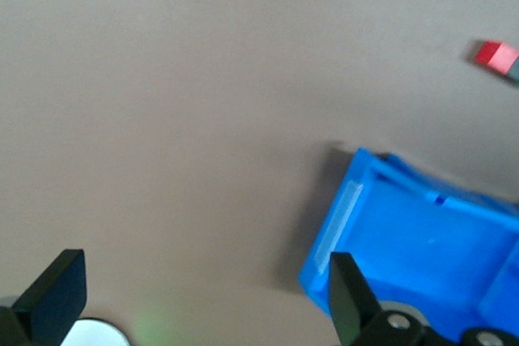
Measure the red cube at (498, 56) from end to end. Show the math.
True size ≈ 4.8 cm
Edge pixels: (481, 48), (512, 63)
Apparent size = √((512 - 481)² + (63 - 48)²) = 34 px
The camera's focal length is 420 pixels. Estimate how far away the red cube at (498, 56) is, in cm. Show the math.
Distance = focal length · true size / apparent size = 420 · 4.8 / 34 = 59.3 cm
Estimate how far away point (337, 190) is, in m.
0.65
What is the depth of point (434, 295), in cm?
72.9
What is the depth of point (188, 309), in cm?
72.1
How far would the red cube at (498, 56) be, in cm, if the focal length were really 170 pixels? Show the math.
Distance = focal length · true size / apparent size = 170 · 4.8 / 34 = 24.0 cm
